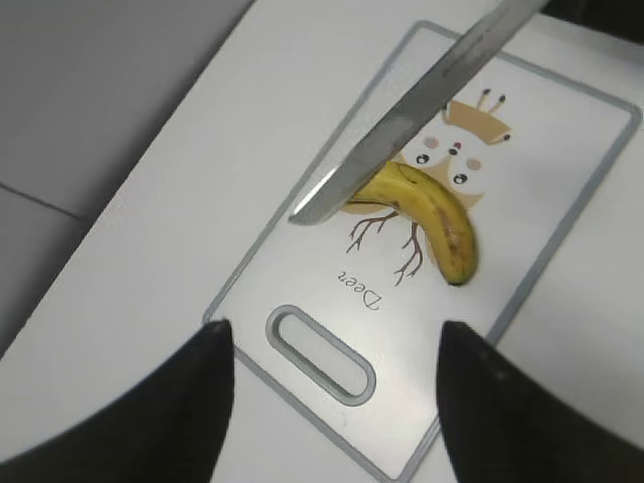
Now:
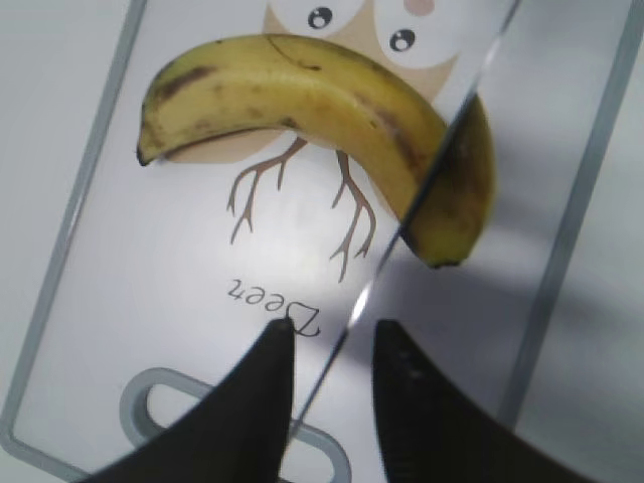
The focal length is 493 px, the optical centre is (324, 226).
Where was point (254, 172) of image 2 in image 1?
[368, 222]
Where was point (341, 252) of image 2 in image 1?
[400, 271]
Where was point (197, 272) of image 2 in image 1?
[326, 262]
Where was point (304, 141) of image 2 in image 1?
[397, 213]
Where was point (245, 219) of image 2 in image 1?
[356, 243]
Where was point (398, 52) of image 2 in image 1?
[456, 184]
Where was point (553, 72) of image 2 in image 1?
[531, 214]
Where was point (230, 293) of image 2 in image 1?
[339, 277]
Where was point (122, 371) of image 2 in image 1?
[273, 302]
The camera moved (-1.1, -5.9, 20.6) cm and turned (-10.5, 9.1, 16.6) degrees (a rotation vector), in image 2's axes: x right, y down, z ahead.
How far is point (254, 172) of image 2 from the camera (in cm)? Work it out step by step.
In image 1: (368, 222)
Lens distortion: small
With the camera's turn undone = (368, 222) rotated by (10.5, -9.1, -16.6) degrees = (274, 130)
Disparity in y = 130 - 172 = -42 px
Pixels from centre = 130 - 226 = -96 px
Depth = (focal length * move down - pixels from centre * move ahead) / disparity = (493 * (-5.9) - (-96) * 20.6) / (-42) = (-2908.7 - (-1977.6)) / (-42) = -931.1 / (-42) = 22.2 cm
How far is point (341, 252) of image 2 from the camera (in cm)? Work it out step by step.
In image 1: (400, 271)
Lens distortion: small
With the camera's turn undone = (400, 271) rotated by (10.5, -9.1, -16.6) degrees = (319, 169)
Disparity in y = 169 - 252 = -83 px
Pixels from centre = 169 - 226 = -57 px
Depth = (focal length * move down - pixels from centre * move ahead) / disparity = (493 * (-5.9) - (-57) * 20.6) / (-83) = (-2908.7 - (-1174.2)) / (-83) = -1734.5 / (-83) = 20.9 cm
